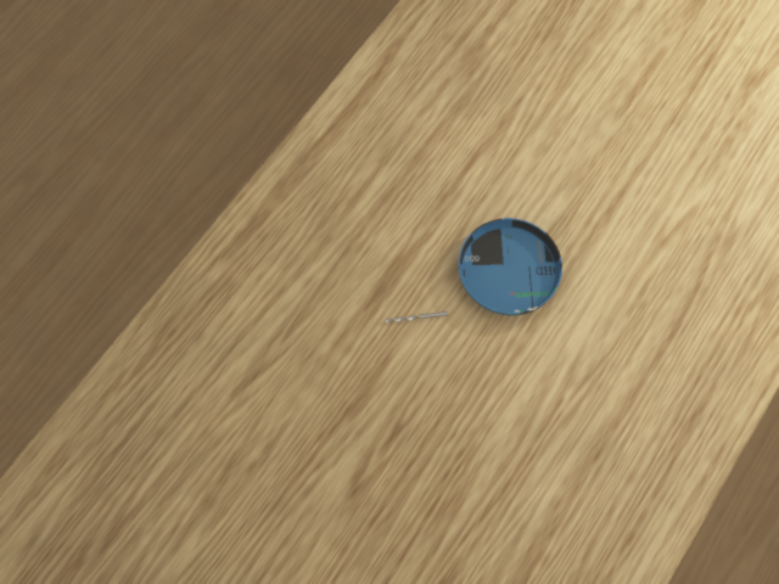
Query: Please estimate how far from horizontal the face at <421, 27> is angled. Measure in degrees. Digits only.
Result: 0
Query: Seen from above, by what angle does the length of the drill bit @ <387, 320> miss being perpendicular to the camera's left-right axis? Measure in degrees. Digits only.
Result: 83
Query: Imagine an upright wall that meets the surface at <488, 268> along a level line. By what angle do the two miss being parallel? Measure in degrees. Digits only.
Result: 90
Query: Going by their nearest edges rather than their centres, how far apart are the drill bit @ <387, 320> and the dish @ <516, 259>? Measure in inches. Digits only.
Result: 1
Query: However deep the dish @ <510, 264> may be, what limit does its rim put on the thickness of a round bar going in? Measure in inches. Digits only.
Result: 4
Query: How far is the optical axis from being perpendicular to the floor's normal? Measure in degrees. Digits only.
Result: 69
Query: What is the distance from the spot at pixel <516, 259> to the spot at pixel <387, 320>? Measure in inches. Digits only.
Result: 5
